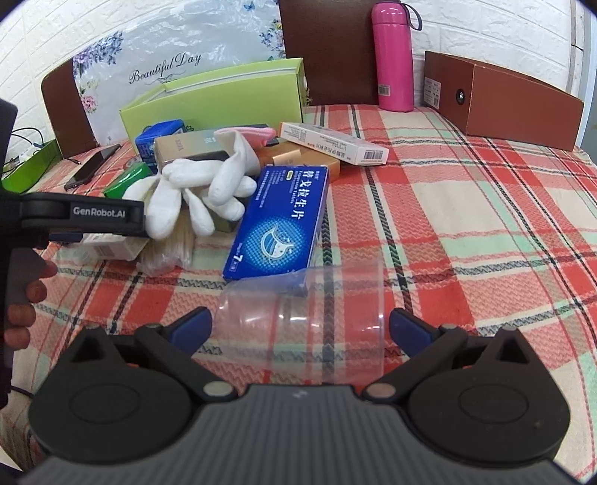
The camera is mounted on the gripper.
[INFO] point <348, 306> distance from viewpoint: 12.4 cm
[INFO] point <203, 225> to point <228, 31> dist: 41.3 cm
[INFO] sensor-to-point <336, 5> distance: 34.6 cm
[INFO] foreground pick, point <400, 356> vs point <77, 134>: point <400, 356>
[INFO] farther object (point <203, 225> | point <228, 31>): point <228, 31>
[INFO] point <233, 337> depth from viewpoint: 12.4 cm
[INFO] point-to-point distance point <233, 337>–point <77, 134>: 73.4 cm
